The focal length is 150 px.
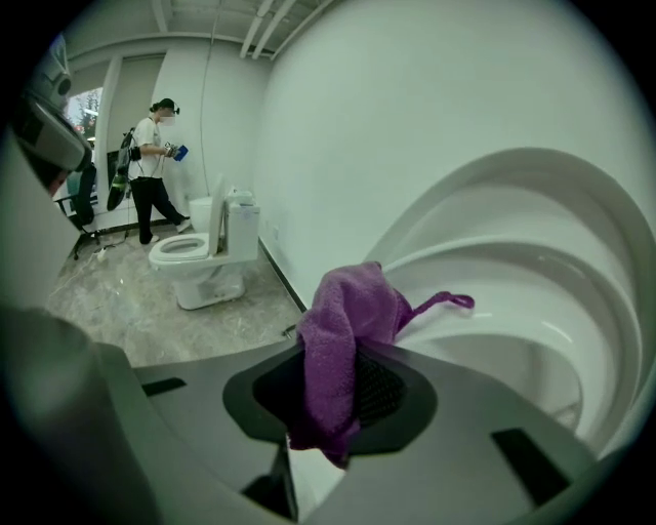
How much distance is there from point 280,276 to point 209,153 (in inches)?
84.79

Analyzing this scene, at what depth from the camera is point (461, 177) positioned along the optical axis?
104 millimetres

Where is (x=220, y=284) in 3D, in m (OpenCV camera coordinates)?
(-0.799, 0.168, 0.988)

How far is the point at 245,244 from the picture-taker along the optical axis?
0.846 m

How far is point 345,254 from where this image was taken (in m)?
0.710

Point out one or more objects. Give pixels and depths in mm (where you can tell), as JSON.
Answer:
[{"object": "cloth", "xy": [342, 338], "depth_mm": 89}, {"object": "person", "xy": [152, 169]}]

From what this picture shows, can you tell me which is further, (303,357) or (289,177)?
(289,177)

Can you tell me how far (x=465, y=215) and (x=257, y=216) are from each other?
904 millimetres

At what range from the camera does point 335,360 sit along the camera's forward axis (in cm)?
8.2

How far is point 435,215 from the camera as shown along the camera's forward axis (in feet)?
0.436

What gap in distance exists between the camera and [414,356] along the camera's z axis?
0.068 metres

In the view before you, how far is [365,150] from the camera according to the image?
54.1 cm

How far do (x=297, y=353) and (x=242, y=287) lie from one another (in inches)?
48.91

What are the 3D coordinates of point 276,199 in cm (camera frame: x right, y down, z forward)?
(-48.8, -55.8, 129.7)

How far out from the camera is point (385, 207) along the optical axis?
0.520 metres

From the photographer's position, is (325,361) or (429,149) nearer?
(325,361)

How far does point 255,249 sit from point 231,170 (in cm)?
199.1

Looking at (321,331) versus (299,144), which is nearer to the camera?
(321,331)
